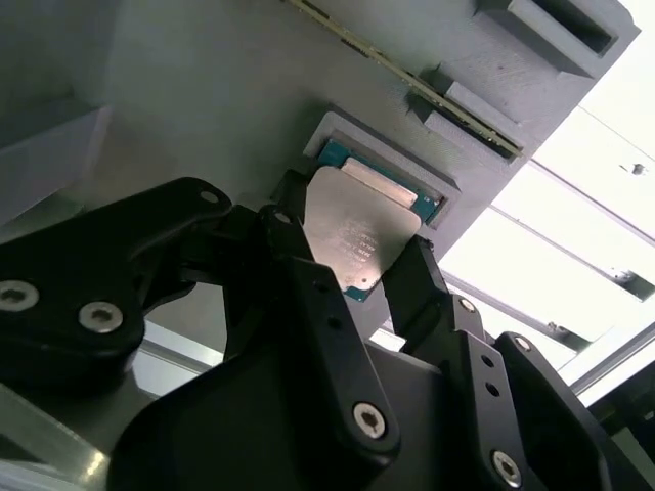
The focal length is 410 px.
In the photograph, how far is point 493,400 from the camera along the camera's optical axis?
0.08 metres

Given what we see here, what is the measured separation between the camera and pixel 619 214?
170mm

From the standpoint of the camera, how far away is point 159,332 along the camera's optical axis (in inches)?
8.22

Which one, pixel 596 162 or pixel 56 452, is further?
pixel 596 162

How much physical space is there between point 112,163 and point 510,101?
150 mm

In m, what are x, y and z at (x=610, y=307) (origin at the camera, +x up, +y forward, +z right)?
(-0.031, 0.193, 0.137)

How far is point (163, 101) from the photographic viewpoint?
14.5cm

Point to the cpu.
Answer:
(360, 228)

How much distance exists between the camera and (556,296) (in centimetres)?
19.1

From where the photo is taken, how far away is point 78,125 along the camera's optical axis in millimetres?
135

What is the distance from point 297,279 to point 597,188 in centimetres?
14.5

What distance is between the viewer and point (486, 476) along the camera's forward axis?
6.2cm

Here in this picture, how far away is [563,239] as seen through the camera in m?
0.18

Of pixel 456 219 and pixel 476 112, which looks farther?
pixel 456 219

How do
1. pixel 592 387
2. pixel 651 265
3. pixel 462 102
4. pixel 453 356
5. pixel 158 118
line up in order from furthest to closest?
pixel 592 387
pixel 651 265
pixel 158 118
pixel 462 102
pixel 453 356

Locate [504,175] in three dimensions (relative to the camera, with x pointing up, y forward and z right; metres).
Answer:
(0.026, 0.154, 0.068)

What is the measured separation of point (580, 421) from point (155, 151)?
0.16 m
